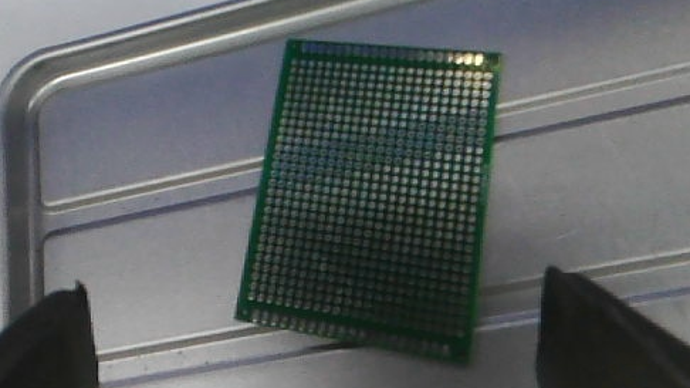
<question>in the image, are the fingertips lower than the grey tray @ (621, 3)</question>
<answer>yes</answer>
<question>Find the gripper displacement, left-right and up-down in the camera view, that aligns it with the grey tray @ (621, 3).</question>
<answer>right 80mm, up 40mm</answer>
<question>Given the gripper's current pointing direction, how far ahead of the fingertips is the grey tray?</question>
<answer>roughly 90mm</answer>
